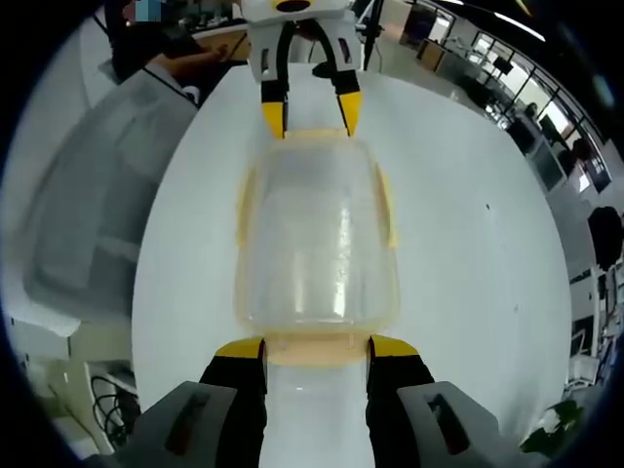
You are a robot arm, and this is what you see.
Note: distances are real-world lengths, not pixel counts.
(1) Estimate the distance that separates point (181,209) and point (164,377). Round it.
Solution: ~22 cm
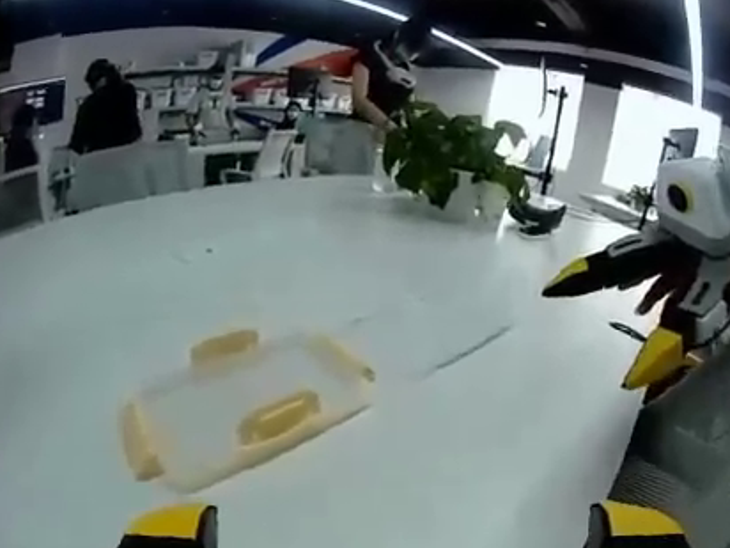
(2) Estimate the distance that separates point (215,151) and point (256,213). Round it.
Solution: ~238 cm
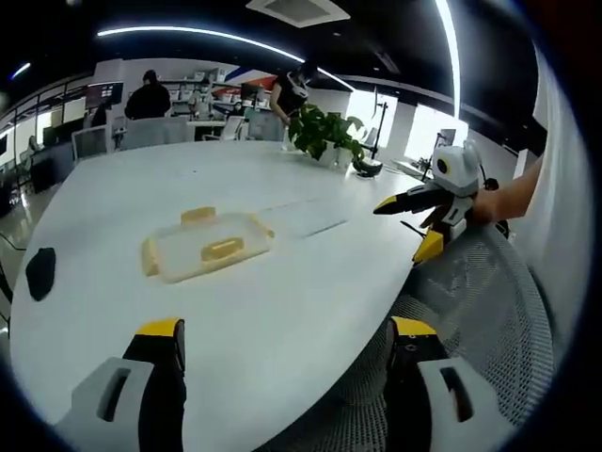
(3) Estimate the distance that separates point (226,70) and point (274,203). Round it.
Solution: ~573 cm
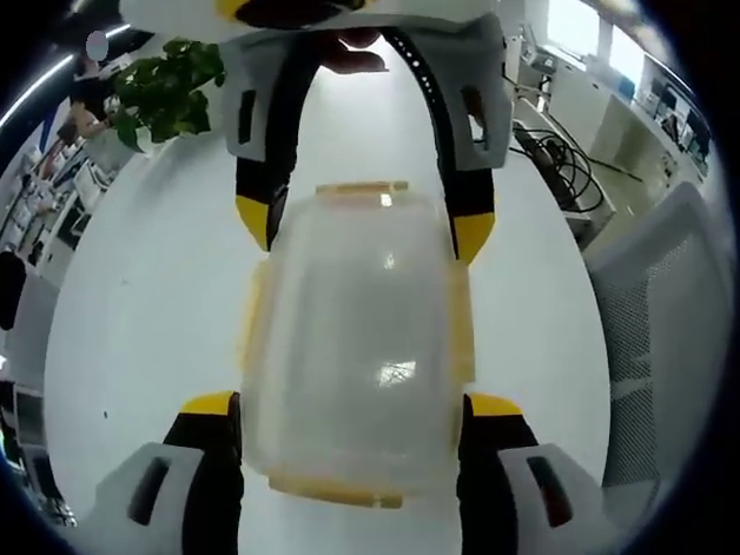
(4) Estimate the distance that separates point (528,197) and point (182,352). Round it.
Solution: ~41 cm
